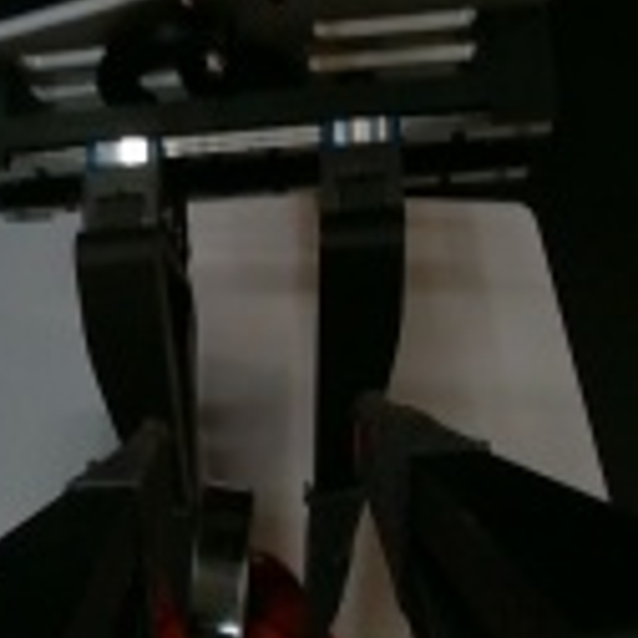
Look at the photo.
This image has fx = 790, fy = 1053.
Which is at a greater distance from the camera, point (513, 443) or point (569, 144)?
point (569, 144)
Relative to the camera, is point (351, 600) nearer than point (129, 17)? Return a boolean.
False
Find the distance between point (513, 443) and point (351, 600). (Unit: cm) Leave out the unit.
7.4
